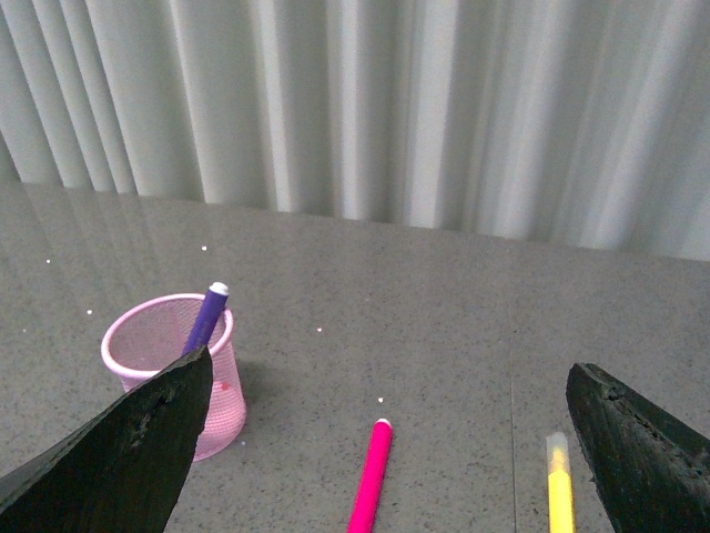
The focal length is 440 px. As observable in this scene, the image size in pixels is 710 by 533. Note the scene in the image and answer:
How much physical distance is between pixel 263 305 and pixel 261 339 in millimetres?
58

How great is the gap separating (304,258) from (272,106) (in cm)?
24.2

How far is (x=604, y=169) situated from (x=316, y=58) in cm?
42.5

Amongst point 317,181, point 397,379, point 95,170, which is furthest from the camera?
point 95,170

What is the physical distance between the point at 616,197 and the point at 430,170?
0.25 metres

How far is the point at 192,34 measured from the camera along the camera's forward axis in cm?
60.8

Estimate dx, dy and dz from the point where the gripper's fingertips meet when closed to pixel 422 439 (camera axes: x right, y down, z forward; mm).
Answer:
(45, 109, 247)

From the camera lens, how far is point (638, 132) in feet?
1.79

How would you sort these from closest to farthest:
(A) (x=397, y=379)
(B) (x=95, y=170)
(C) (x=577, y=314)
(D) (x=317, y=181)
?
(A) (x=397, y=379), (C) (x=577, y=314), (D) (x=317, y=181), (B) (x=95, y=170)

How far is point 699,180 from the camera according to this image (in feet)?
1.83

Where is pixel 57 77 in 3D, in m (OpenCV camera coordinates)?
(-0.478, -0.313, 0.703)

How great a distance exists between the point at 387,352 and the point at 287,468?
0.495ft

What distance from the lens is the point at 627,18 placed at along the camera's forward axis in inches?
19.90

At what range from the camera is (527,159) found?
1.957 feet

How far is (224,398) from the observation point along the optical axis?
1.070 ft

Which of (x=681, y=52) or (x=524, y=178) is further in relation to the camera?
(x=524, y=178)

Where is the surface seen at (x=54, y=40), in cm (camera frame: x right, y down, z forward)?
(-45.8, -35.3, 66.9)

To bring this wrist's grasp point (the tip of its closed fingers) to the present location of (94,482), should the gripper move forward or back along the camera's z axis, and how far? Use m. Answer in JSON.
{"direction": "back", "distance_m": 0.037}

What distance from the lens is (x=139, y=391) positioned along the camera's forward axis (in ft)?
0.26

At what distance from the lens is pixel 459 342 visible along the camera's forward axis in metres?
0.45

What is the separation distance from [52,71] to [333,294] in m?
0.62

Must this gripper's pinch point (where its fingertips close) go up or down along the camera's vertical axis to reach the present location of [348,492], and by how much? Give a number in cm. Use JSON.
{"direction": "down", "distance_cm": 13.3}

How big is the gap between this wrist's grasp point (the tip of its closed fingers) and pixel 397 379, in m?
0.31

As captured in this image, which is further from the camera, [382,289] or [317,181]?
[317,181]

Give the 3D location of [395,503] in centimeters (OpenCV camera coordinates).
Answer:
(2.8, 16.0, 30.3)

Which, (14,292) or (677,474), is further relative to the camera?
(14,292)

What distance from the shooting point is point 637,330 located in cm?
46.6
